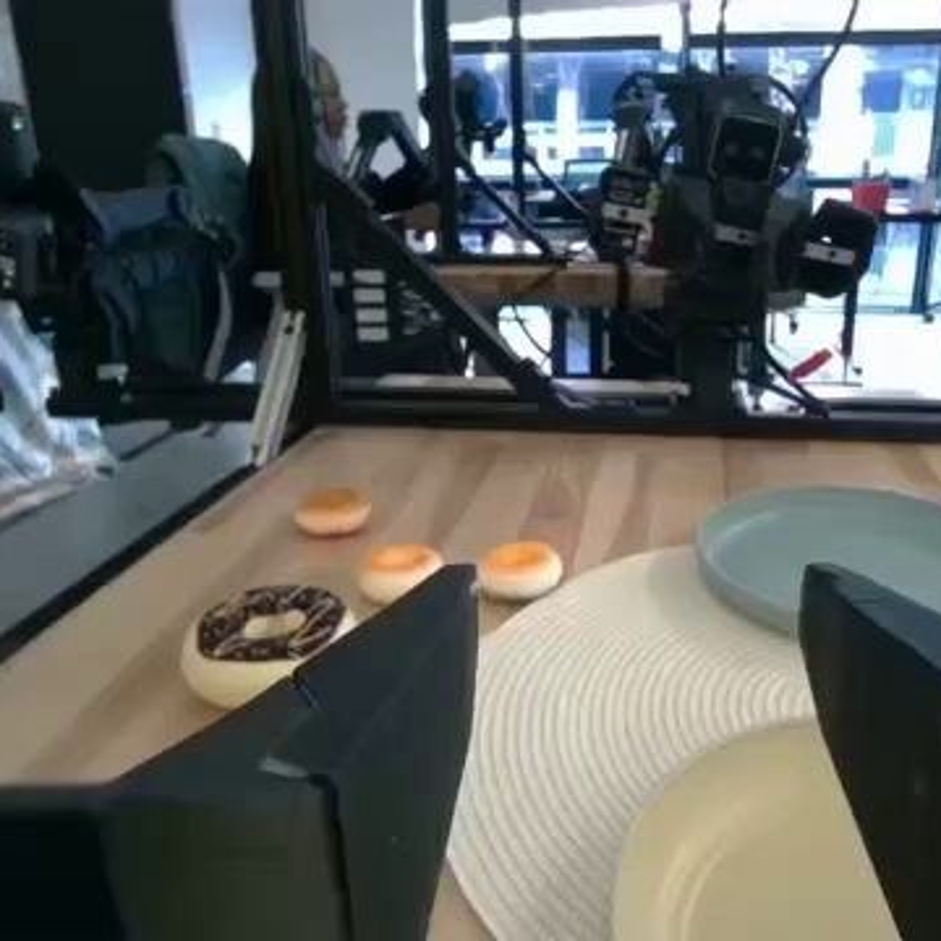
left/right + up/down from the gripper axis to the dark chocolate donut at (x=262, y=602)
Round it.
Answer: left 0.17 metres; down 0.16 metres
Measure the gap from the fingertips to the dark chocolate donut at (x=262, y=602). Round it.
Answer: 0.36 metres
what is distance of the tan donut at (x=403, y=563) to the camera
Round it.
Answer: 0.50 metres
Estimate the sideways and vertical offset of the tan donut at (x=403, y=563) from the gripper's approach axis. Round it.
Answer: left 0.11 metres; down 0.17 metres
